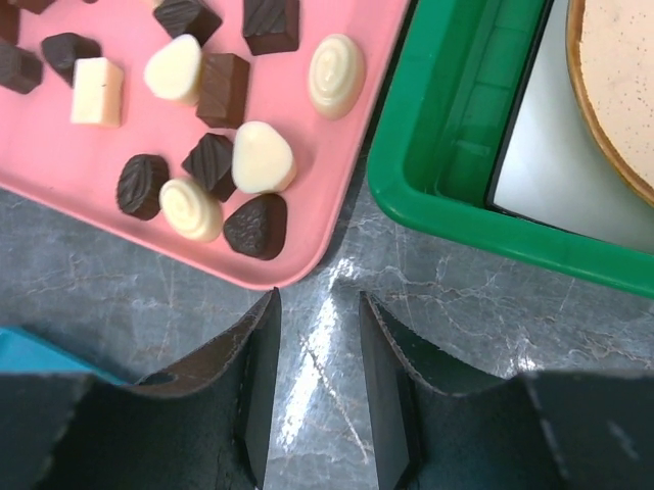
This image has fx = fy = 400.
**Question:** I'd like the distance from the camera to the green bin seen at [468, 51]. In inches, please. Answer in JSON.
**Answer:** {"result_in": 6.9}

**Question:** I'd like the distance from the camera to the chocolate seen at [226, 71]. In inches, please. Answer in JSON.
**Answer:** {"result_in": 7.7}

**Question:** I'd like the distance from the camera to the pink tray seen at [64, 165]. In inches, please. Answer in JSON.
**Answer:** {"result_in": 9.5}

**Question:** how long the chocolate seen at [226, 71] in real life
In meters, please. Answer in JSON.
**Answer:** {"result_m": 0.035}

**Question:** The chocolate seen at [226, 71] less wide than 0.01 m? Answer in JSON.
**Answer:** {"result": false}

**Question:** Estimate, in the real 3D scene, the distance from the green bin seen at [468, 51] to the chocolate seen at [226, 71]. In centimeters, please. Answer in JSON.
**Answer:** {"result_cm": 11.4}

